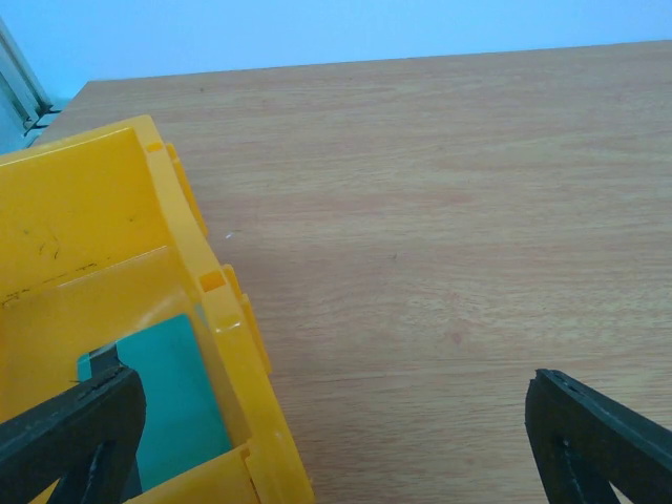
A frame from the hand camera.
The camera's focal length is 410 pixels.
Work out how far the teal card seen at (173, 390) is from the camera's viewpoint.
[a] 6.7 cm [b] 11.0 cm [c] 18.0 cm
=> c
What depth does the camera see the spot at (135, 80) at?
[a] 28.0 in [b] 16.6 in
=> b
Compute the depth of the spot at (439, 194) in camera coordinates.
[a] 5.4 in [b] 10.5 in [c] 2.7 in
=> b
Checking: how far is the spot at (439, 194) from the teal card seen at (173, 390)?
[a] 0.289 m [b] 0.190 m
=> b
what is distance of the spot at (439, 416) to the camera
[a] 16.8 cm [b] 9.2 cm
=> a
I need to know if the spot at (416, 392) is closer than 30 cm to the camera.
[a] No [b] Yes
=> b
